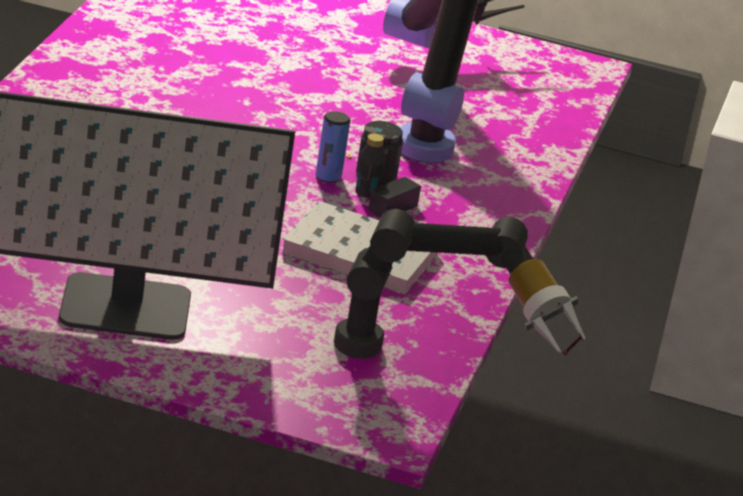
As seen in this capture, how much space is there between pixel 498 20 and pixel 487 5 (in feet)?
0.172

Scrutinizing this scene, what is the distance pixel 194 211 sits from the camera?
4106 mm

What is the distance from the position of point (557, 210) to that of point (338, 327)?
720mm

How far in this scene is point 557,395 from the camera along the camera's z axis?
5.873m

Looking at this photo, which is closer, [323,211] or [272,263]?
[272,263]

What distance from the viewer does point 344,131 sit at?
15.228ft

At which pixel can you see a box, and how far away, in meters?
(395,196), 4.592 meters

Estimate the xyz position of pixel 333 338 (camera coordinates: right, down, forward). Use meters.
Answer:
(-0.066, 0.157, 4.206)

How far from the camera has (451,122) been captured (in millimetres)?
4810

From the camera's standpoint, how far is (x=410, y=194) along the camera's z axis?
182.18 inches

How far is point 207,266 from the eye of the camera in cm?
416.2

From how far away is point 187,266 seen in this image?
416.2 cm

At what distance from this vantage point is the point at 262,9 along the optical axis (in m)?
5.324

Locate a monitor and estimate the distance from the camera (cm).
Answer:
[139, 205], 410.2 cm

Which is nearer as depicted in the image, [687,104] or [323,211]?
[323,211]

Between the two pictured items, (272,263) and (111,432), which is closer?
(272,263)

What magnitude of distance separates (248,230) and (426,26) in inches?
41.82

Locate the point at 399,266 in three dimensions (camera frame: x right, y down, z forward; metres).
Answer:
(0.052, 0.033, 4.404)

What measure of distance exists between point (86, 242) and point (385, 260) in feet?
1.701
